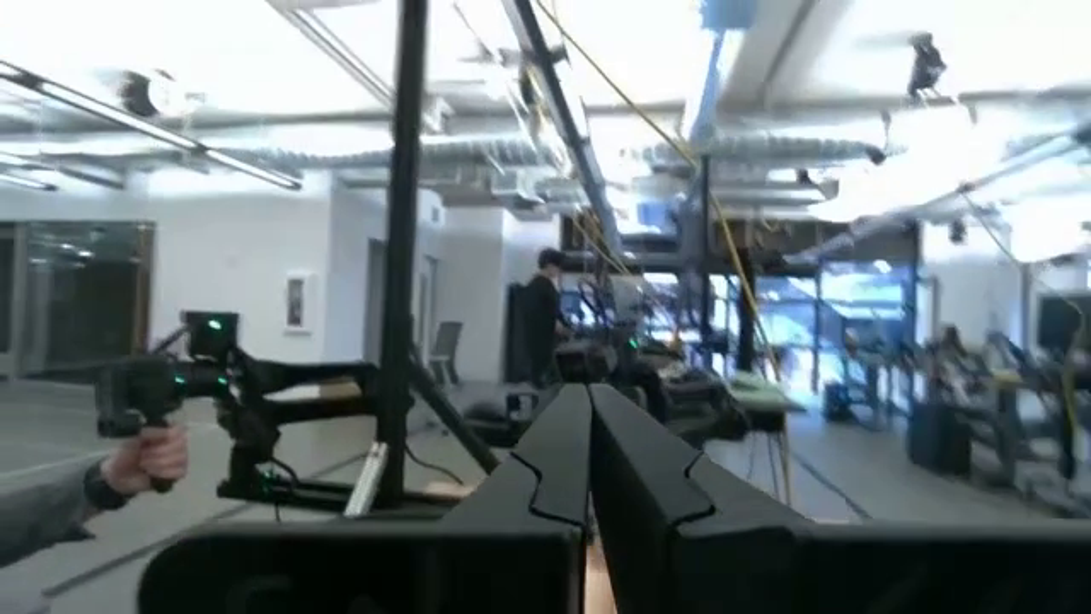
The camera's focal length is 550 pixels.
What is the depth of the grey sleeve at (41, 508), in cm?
70.7
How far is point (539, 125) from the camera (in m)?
4.80
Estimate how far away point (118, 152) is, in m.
5.08
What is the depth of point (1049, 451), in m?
3.52
